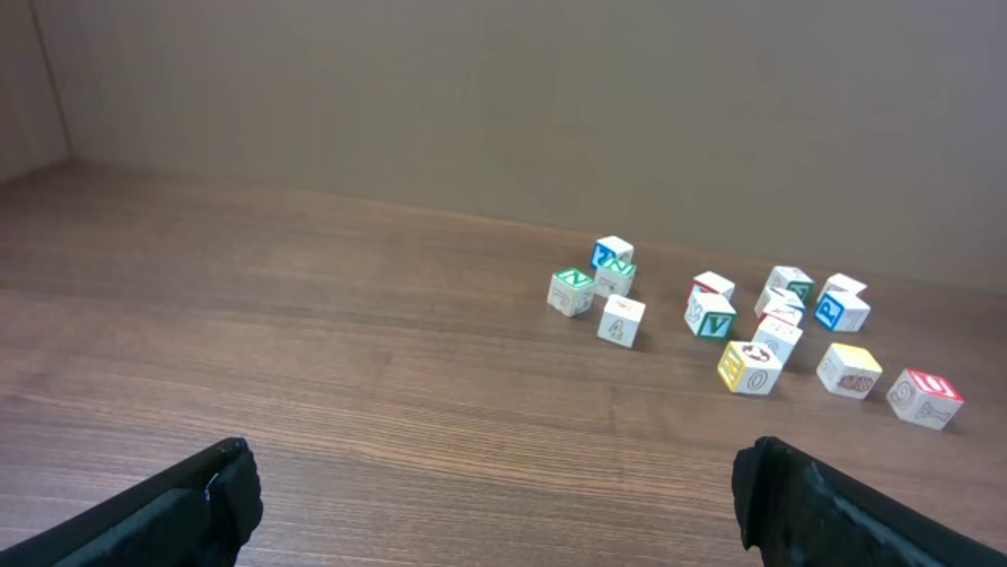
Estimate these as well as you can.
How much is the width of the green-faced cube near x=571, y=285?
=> 0.039 m
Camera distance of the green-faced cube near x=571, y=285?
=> 0.444 m
